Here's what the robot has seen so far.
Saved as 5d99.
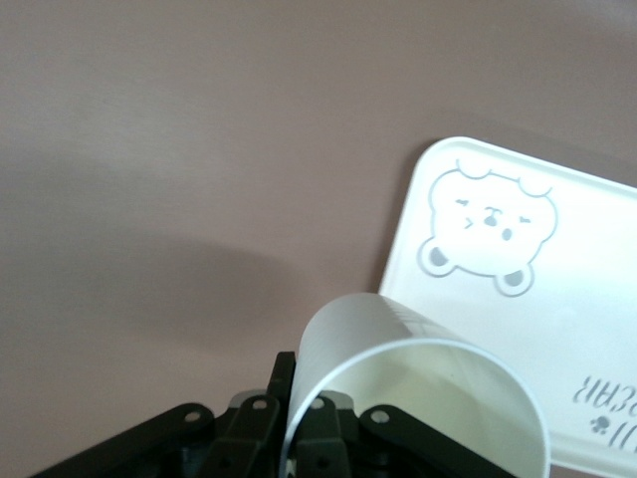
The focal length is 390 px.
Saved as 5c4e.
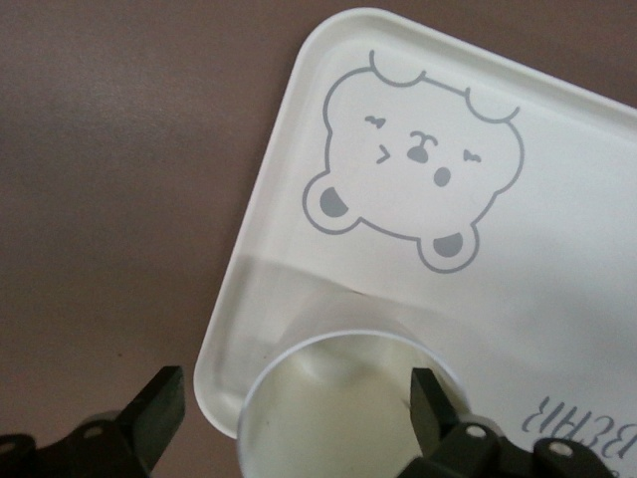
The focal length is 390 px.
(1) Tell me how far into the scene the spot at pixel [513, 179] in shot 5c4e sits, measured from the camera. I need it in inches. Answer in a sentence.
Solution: The camera sees the spot at pixel [513, 179] in shot 5c4e at a depth of 7.6 in.
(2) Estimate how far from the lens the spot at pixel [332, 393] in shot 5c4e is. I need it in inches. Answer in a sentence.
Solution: The depth of the spot at pixel [332, 393] in shot 5c4e is 7.6 in.
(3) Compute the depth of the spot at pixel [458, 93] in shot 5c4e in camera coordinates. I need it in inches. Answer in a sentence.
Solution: Along the camera's viewing axis, the spot at pixel [458, 93] in shot 5c4e is 7.4 in out.
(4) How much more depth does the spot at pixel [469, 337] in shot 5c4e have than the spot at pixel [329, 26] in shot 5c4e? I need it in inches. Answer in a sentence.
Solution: With the spot at pixel [329, 26] in shot 5c4e set to zero depth, the spot at pixel [469, 337] in shot 5c4e sits at 1.3 in.
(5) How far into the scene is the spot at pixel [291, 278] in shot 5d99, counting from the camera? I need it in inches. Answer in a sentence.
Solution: The spot at pixel [291, 278] in shot 5d99 sits 11.5 in from the camera.
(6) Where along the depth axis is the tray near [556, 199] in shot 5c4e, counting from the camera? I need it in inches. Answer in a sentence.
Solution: Along the camera's viewing axis, the tray near [556, 199] in shot 5c4e is 7.7 in out.
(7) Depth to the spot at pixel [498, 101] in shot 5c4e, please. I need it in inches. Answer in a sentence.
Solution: The spot at pixel [498, 101] in shot 5c4e lies at roughly 7.4 in from the camera.
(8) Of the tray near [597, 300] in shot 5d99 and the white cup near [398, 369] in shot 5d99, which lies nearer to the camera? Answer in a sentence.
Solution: Of the tray near [597, 300] in shot 5d99 and the white cup near [398, 369] in shot 5d99, the lower depth value goes to the white cup.
